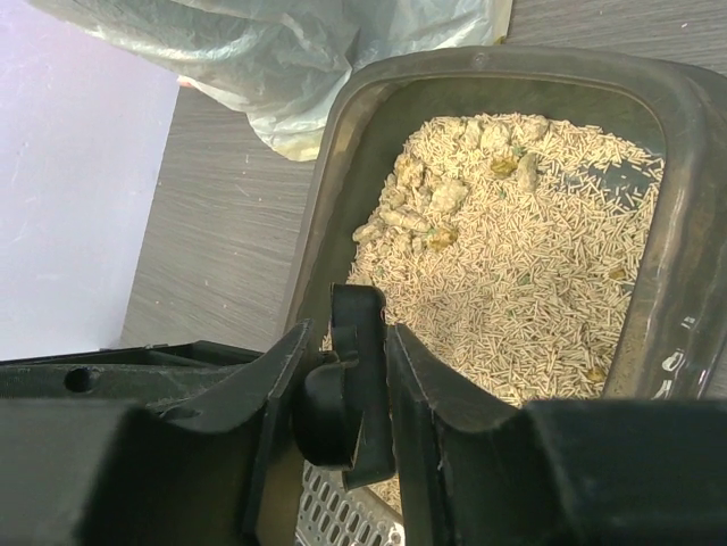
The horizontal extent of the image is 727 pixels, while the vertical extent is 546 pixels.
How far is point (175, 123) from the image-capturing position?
2.296 ft

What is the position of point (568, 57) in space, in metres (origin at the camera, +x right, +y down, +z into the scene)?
(0.093, -0.097, 0.195)

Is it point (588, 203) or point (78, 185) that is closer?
point (588, 203)

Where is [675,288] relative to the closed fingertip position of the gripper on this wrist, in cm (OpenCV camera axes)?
(12.5, -1.4, 2.2)

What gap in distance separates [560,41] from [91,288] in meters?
0.735

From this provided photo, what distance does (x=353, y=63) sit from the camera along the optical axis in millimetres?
368

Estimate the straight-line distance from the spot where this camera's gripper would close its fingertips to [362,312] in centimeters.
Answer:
2.1

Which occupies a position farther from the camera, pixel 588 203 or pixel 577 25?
pixel 577 25

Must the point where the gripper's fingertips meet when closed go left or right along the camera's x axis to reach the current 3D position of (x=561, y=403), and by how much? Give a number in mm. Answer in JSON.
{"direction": "right", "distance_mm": 18}

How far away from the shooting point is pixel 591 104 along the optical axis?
0.904 ft

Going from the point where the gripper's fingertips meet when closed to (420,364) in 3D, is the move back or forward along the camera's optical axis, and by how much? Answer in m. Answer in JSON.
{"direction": "back", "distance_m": 0.046}

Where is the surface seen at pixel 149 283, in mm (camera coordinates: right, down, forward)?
(-320, 9, 683)

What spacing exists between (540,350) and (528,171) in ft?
0.399

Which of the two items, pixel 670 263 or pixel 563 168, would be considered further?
pixel 563 168

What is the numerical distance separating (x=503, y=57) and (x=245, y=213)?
0.384 m

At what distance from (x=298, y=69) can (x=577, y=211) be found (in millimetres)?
238

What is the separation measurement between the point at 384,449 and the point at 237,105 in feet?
1.129

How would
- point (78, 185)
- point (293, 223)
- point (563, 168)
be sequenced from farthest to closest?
point (78, 185)
point (293, 223)
point (563, 168)

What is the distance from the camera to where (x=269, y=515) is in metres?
0.073

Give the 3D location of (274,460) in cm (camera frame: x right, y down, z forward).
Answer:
(-1.4, 3.0, 7.3)

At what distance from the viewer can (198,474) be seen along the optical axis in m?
0.048

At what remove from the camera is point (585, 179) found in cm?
28.7

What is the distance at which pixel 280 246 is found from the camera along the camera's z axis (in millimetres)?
487

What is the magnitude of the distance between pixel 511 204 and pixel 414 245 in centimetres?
7.8

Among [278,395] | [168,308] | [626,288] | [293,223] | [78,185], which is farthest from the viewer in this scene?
[78,185]

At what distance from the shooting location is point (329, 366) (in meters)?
0.109

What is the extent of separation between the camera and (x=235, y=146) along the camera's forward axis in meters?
0.574
